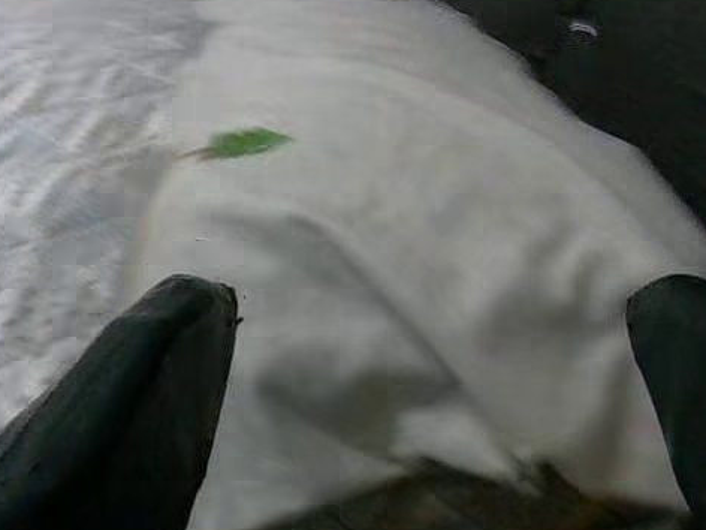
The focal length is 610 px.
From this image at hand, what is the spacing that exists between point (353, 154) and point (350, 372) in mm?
109

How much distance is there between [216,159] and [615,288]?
0.208 meters

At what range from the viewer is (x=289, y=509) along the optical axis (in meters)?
0.298

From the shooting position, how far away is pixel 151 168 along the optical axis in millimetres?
565

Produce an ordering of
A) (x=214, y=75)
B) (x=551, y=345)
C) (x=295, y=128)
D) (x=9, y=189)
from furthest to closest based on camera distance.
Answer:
(x=9, y=189) > (x=214, y=75) > (x=295, y=128) > (x=551, y=345)

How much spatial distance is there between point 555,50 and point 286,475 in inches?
19.14

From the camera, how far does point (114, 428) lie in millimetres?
63

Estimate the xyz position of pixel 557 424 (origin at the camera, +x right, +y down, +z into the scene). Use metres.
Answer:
(0.096, 0.075, 0.281)

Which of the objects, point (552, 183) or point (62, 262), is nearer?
point (552, 183)

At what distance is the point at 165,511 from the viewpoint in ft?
0.251

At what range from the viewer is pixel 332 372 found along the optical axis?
0.280 metres

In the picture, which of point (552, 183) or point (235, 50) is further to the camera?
point (235, 50)

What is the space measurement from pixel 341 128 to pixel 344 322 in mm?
110

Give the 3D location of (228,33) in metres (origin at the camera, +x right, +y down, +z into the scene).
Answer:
(-0.093, -0.174, 0.461)

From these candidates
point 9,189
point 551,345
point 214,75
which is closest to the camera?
point 551,345

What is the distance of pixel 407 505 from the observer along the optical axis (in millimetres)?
324

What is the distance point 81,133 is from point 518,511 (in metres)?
0.509

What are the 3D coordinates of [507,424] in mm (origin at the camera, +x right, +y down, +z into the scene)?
(71, 73, 275)

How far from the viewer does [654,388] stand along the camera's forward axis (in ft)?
0.310

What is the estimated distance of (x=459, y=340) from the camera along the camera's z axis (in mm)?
269

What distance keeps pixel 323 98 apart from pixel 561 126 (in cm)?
14.7

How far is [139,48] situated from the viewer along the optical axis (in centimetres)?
80.0

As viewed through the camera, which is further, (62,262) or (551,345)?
(62,262)
